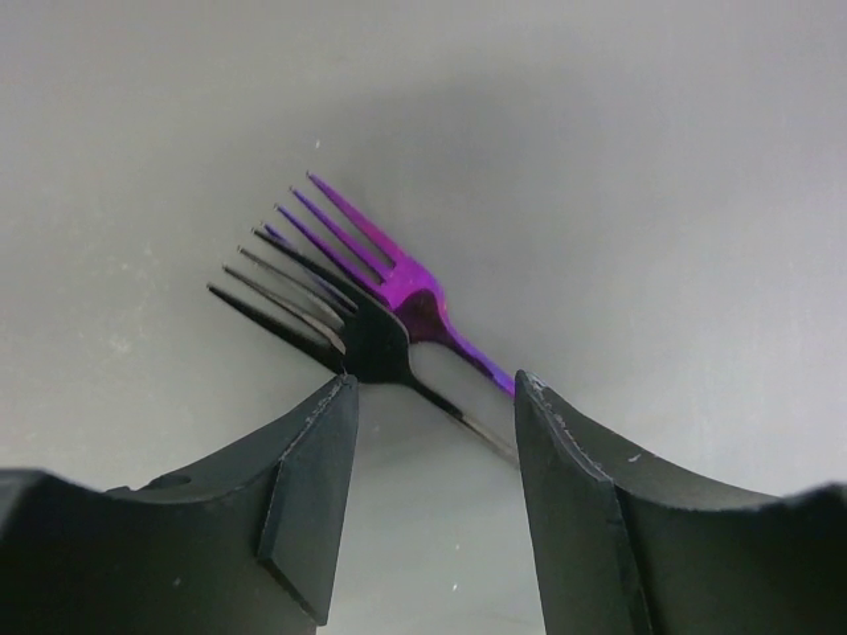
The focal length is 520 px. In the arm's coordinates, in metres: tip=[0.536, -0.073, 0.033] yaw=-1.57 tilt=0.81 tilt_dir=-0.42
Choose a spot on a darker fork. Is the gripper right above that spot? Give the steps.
Darker fork: at (363, 343)
Spot straight below the gripper: (420, 376)
Offset right in the image ≈ -0.018 m
Offset up in the image ≈ 0.012 m
Image right, in the arm's axes = (cos(yaw), sin(yaw)) = (cos(-1.57), sin(-1.57)) = (0.001, -1.000)
Image up, in the arm's axes = (-sin(yaw), cos(yaw)) = (1.000, 0.001)
Move = offset right · image right + offset up · image up = -0.018 · (0.001, -1.000) + 0.012 · (1.000, 0.001) = (0.012, 0.018) m
Goal = tip + move = (0.536, -0.073) + (0.012, 0.018) = (0.548, -0.055) m
Distance to move = √(0.012² + 0.018²) = 0.022 m
Lined up (within 0.02 m)? 0.022 ≥ 0.02, so no
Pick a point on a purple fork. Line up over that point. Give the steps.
Purple fork: at (404, 287)
Spot straight below the gripper: (420, 376)
Offset right in the image ≈ -0.005 m
Offset up in the image ≈ 0.028 m
Image right, in the arm's axes = (cos(yaw), sin(yaw)) = (cos(-1.57), sin(-1.57)) = (0.001, -1.000)
Image up, in the arm's axes = (-sin(yaw), cos(yaw)) = (1.000, 0.001)
Move = offset right · image right + offset up · image up = -0.005 · (0.001, -1.000) + 0.028 · (1.000, 0.001) = (0.028, 0.005) m
Goal = tip + move = (0.536, -0.073) + (0.028, 0.005) = (0.564, -0.068) m
Distance to move = √(0.028² + 0.005²) = 0.028 m
Lined up to begin with (within 0.02 m)? 0.028 ≥ 0.02, so no
